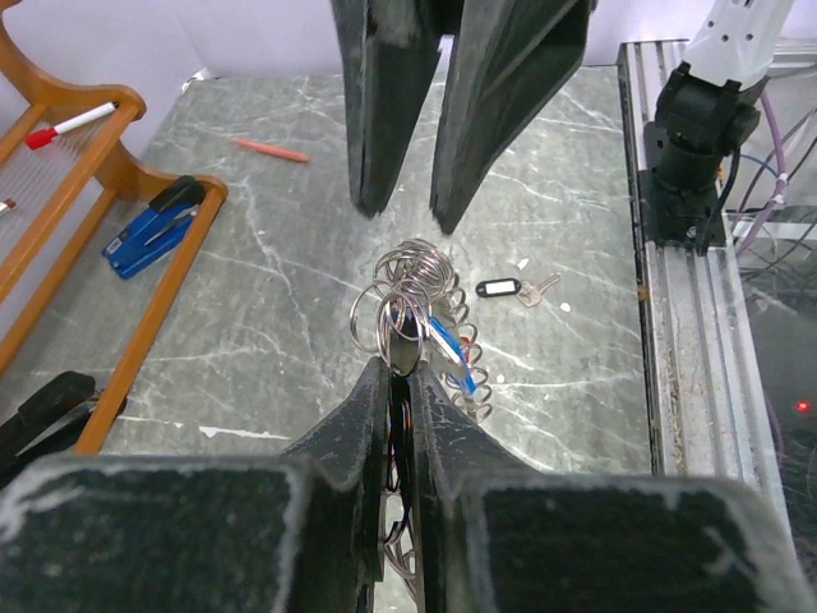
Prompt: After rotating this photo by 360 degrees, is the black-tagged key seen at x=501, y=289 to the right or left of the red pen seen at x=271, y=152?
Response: right

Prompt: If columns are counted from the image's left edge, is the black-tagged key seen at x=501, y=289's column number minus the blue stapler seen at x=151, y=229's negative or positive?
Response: positive

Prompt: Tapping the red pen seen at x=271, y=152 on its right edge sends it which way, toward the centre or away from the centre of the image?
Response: away from the centre

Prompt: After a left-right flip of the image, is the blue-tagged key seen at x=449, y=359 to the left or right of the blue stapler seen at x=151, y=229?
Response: left

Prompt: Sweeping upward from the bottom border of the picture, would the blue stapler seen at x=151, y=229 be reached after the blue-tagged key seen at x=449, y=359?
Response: yes

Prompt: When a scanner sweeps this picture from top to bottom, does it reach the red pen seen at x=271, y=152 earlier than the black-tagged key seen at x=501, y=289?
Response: yes

